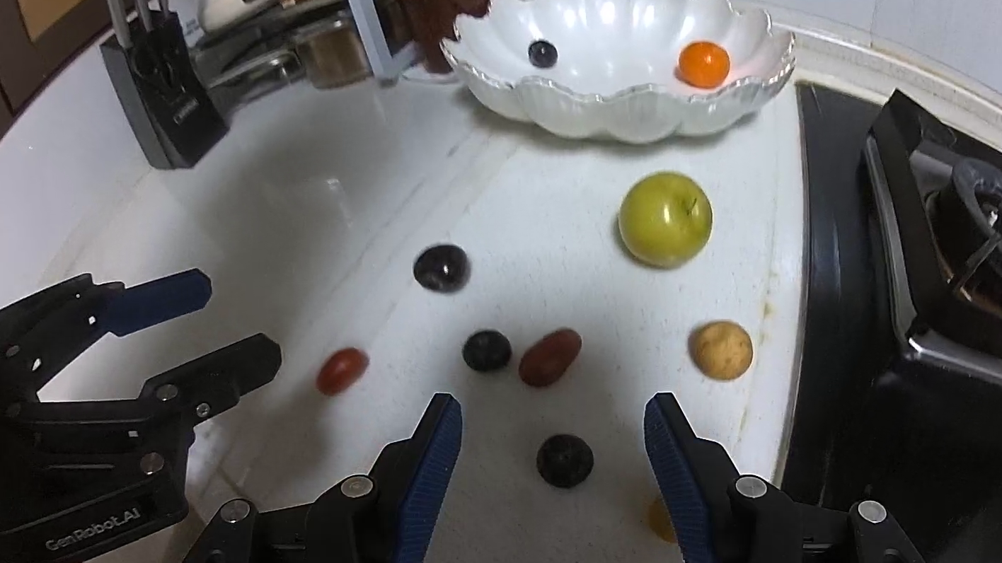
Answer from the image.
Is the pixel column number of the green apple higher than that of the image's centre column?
yes
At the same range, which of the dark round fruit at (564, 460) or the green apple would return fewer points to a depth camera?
the dark round fruit
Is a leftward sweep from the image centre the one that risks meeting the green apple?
no
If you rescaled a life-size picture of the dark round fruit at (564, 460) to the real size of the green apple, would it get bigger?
yes
